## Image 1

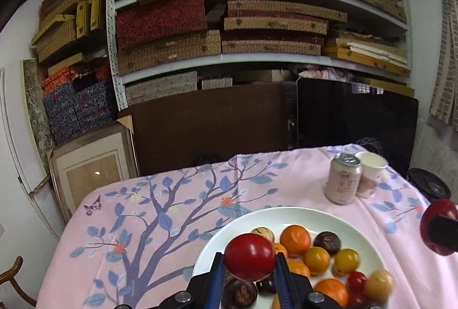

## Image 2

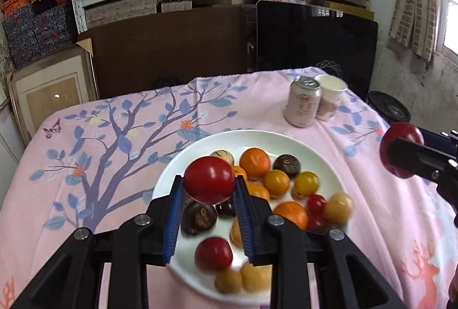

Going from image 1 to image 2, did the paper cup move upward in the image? yes
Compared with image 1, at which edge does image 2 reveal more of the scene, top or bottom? bottom
